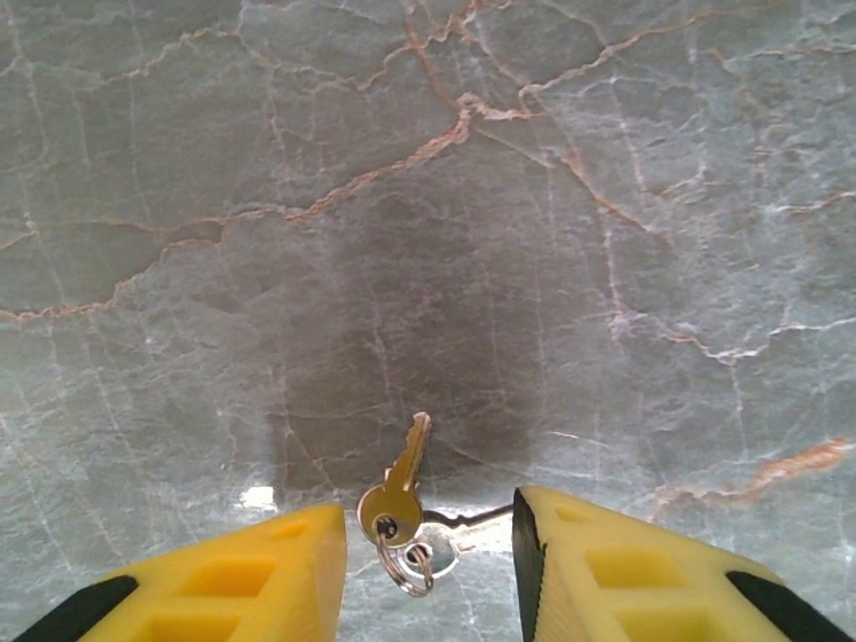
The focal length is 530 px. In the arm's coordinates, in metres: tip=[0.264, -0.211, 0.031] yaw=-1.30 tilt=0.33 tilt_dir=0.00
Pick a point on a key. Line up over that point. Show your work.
Key: pixel (391, 507)
Spot straight below the gripper: (420, 470)
Offset right in the image ≈ -0.007 m
Offset up in the image ≈ -0.009 m
Image right, in the arm's axes = (cos(yaw), sin(yaw)) = (cos(-1.30), sin(-1.30)) = (0.267, -0.964)
Image up, in the arm's axes = (-sin(yaw), cos(yaw)) = (0.964, 0.267)
Move = offset right × image right + offset up × image up = -0.007 × (0.267, -0.964) + (-0.009) × (0.964, 0.267) = (-0.011, 0.004) m
Goal = tip + move = (0.264, -0.211) + (-0.011, 0.004) = (0.253, -0.207) m
Distance to move = √((-0.011)² + 0.004²) = 0.012 m
Lined up before moving (within 0.02 m)? 0.012 < 0.02, so yes
